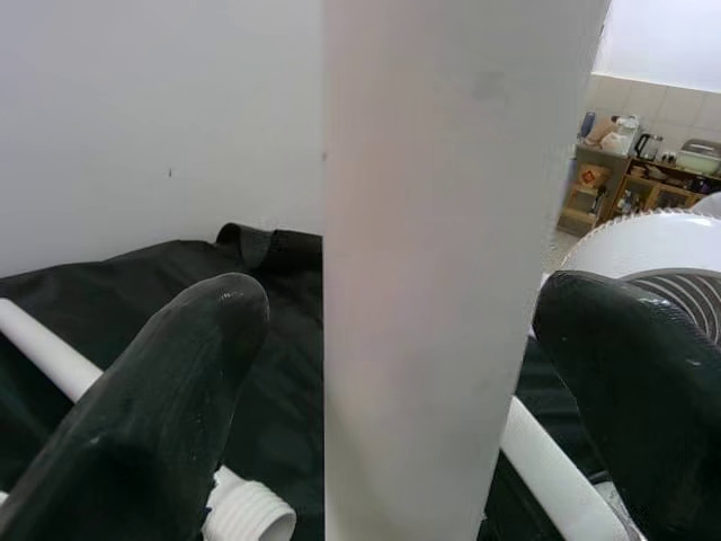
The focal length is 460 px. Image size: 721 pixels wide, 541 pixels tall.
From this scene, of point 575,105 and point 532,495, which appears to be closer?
point 575,105

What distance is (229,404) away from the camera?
7.6cm

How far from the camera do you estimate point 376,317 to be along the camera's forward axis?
70 mm

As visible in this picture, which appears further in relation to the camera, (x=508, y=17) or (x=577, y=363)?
(x=577, y=363)

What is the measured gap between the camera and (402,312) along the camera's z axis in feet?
0.223

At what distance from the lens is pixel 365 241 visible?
2.57 inches

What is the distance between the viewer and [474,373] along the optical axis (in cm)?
7.4

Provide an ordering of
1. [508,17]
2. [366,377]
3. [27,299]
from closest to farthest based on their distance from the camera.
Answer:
[508,17] < [366,377] < [27,299]

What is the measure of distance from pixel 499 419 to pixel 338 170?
0.177ft

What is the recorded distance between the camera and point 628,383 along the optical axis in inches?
2.77

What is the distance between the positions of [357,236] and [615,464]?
0.185ft

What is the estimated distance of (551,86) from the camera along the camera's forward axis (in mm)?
54

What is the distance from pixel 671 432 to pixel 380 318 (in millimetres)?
43

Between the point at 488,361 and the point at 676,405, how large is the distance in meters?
0.026

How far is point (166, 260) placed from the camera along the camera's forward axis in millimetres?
606

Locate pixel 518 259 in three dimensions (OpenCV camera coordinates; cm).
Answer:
(2.2, -0.1, 6.5)

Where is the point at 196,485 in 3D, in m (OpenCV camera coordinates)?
(-0.023, 0.030, 0.063)
